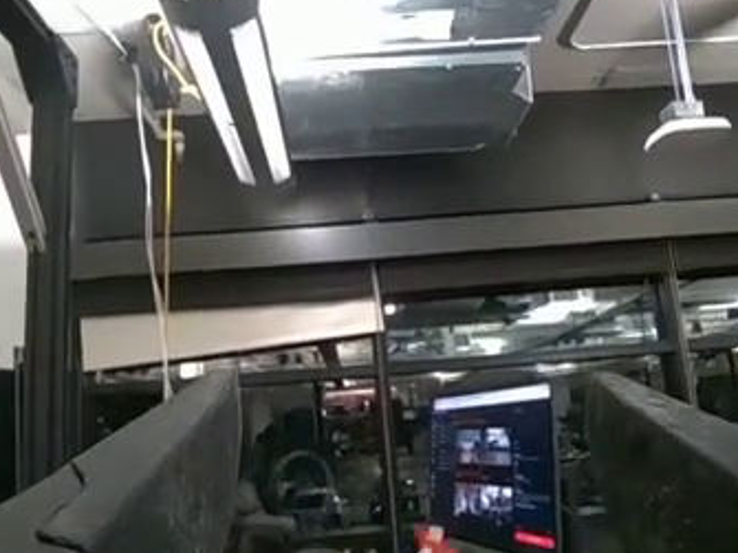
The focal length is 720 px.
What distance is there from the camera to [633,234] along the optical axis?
3.641m

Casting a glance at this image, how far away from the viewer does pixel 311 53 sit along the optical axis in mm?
2637

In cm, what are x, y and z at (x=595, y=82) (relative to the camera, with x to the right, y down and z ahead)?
(121.9, -104.4, 384.5)

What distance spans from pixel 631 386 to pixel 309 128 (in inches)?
130.27

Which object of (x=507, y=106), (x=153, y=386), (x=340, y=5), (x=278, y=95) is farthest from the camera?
(x=153, y=386)

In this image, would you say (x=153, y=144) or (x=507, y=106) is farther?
(x=153, y=144)

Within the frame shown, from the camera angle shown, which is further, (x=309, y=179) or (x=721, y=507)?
(x=309, y=179)

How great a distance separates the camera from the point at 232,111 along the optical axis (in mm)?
2045

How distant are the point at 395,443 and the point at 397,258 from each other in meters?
0.935

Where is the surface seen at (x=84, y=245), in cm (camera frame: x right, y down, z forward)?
(-145.9, -15.9, 361.9)

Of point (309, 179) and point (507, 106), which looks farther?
point (309, 179)

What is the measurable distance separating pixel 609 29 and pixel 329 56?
60.95 inches

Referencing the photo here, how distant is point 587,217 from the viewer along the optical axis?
3.655 metres

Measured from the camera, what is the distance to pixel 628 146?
3.729 metres

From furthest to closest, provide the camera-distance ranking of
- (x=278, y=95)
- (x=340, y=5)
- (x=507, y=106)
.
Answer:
(x=507, y=106)
(x=340, y=5)
(x=278, y=95)

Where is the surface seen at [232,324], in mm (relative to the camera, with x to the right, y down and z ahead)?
(-700, 247, 3634)

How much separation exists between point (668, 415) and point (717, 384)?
4057 mm

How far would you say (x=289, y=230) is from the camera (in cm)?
364.6

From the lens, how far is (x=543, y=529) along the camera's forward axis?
1234mm

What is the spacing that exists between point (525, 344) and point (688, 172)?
1228mm

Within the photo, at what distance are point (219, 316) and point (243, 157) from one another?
143.2 centimetres

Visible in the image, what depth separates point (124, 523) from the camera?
63mm

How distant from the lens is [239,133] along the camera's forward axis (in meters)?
2.202
